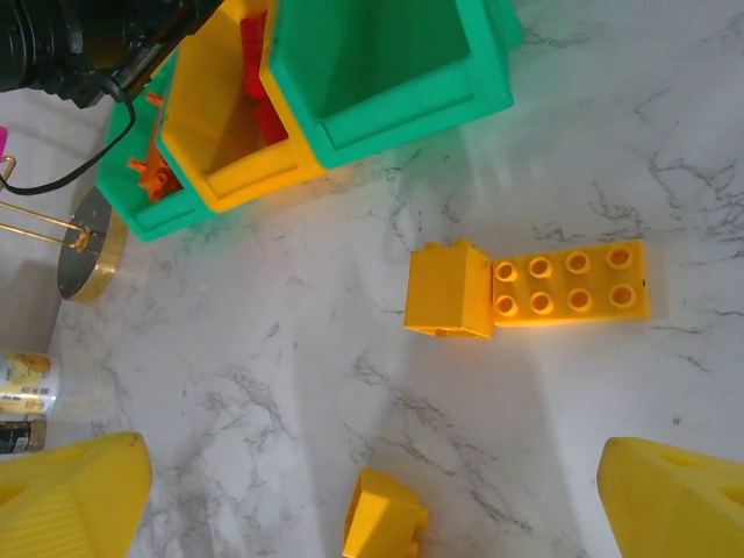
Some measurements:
Q: With a barrier placed midway between the flat yellow lego at x=572, y=285 and the yellow cube lego at x=448, y=291, which side of it in the image, left or right, would the arm reach to grab the flat yellow lego at x=572, y=285?
A: Right
Q: Panning a tight window horizontally from the yellow cube lego at x=448, y=291 toward the flat yellow lego at x=572, y=285: is that a pan to the left or right?
A: Right
